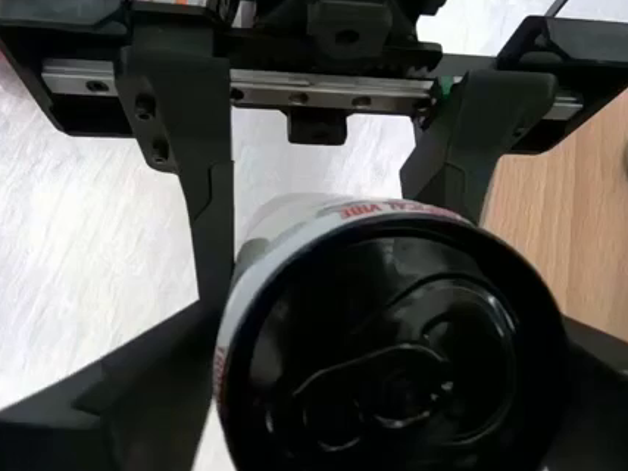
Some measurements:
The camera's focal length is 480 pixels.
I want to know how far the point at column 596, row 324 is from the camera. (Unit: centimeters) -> roughly 28.5 cm
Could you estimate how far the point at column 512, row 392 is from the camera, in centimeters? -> roughly 8.0 cm
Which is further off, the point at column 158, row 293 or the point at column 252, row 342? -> the point at column 158, row 293
